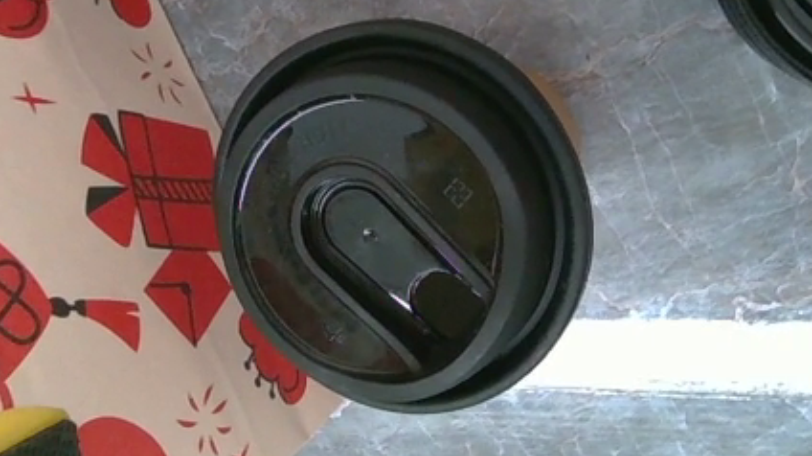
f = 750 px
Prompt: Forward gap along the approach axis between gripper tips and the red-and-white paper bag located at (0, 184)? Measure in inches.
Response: 3.9 inches

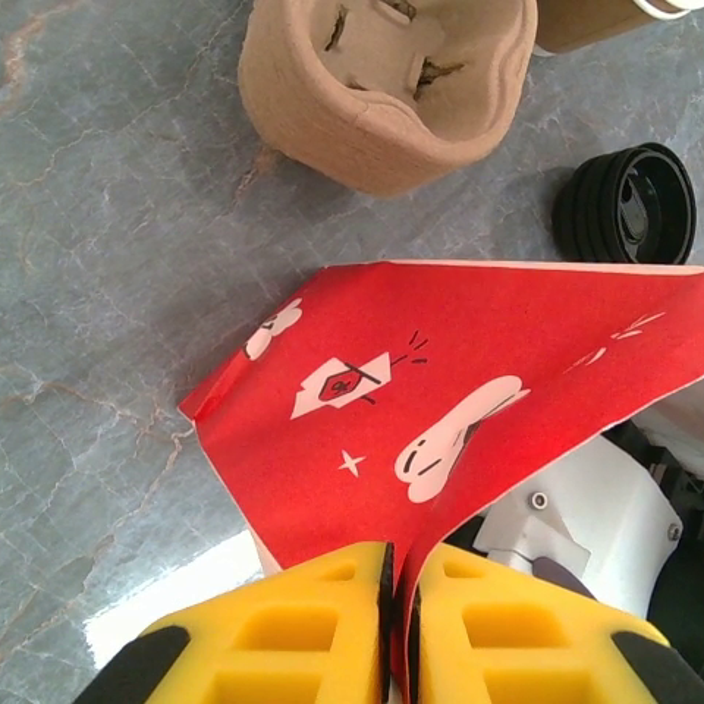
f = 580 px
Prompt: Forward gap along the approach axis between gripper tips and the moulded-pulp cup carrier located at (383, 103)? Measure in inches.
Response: 6.5 inches

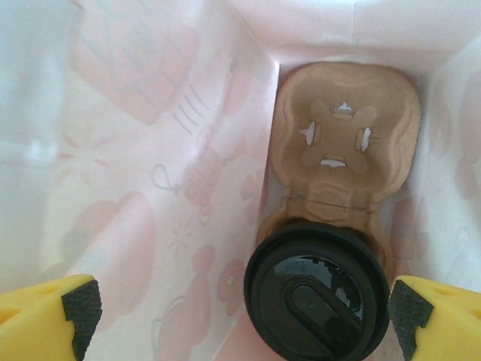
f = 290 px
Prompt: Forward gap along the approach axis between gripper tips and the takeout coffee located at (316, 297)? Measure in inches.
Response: 2.1 inches

